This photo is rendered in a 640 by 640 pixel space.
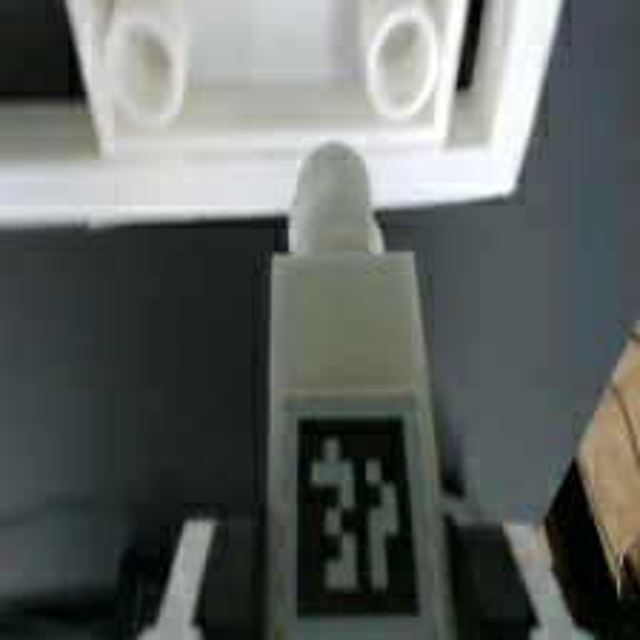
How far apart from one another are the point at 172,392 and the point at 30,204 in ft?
0.433

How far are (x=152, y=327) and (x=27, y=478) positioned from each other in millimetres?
148

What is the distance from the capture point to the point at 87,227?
26.2cm

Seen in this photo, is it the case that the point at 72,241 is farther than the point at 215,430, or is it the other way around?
the point at 215,430

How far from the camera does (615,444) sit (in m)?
1.359

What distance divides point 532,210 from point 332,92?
0.471 ft

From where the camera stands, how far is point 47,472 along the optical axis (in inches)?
13.96

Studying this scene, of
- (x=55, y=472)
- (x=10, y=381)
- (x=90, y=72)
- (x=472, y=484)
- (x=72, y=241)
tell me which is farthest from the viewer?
(x=472, y=484)

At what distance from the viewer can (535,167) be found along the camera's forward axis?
0.275m

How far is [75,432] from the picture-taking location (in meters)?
0.338

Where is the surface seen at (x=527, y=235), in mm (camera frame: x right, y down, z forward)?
(133, -29, 298)

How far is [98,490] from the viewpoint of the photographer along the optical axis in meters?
0.372

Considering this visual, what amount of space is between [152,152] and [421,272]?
0.568ft

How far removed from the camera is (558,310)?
0.331 meters

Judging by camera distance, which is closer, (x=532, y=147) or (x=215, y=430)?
(x=532, y=147)

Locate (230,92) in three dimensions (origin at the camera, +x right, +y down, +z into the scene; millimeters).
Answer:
(-48, -63, 227)

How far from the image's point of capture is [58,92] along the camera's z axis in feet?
0.744

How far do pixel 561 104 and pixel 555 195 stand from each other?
0.129 ft

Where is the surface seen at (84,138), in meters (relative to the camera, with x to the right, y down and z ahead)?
(-0.117, -0.048, 0.221)

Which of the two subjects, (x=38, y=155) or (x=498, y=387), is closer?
(x=38, y=155)

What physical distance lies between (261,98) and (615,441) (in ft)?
4.831

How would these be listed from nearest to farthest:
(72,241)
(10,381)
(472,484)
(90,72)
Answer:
1. (90,72)
2. (72,241)
3. (10,381)
4. (472,484)

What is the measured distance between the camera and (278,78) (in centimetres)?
23.1
